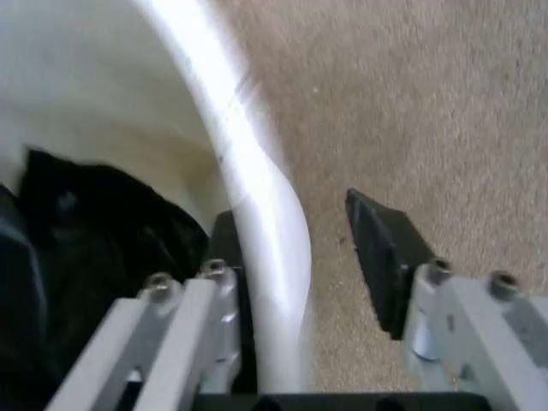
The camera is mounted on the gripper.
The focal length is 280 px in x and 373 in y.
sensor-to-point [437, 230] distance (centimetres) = 29
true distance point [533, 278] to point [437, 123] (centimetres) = 14
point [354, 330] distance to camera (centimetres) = 31
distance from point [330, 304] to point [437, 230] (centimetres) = 13
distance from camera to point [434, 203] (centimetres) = 29
